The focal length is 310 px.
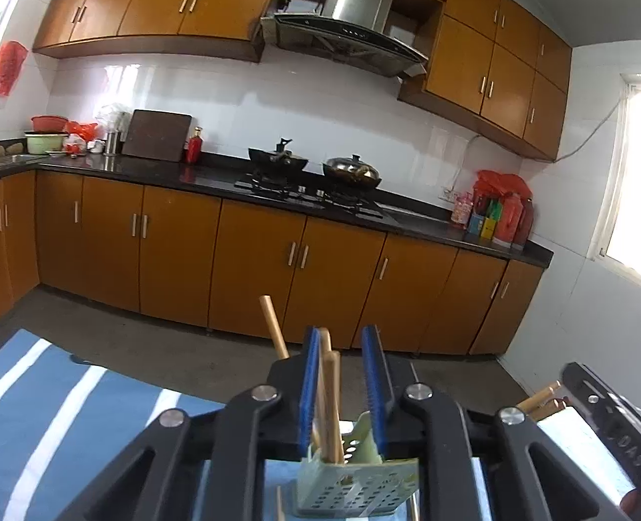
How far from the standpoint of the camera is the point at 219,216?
122.4cm

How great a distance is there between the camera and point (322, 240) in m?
1.316

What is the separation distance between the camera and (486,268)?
146.6 centimetres

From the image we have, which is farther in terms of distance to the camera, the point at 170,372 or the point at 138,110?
the point at 138,110

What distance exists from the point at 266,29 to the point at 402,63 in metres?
0.714

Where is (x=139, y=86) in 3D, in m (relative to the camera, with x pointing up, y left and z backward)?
(1.064, 1.143, -1.415)

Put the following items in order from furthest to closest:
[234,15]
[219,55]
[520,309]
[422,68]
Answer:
[520,309], [219,55], [422,68], [234,15]

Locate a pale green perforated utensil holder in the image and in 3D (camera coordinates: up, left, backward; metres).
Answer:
(347, 487), at (-0.207, -0.021, -0.221)

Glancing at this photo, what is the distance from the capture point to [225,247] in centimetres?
127.3

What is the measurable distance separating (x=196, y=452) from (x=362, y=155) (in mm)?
1821

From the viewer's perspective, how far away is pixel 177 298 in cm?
132.9

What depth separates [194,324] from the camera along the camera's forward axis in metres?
1.393

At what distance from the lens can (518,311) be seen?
1.610 meters

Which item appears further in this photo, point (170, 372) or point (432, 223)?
point (432, 223)

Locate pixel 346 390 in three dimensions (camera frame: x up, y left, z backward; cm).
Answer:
(-59.6, -11.5, -131.2)

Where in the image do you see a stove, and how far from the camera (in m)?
[301, 195], 1.356 m

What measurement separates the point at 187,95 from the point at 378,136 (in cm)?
117.9

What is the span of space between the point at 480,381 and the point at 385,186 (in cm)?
133.8

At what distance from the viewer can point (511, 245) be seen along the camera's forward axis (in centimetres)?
166.1

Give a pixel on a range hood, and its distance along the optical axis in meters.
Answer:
(347, 31), 1.104 meters
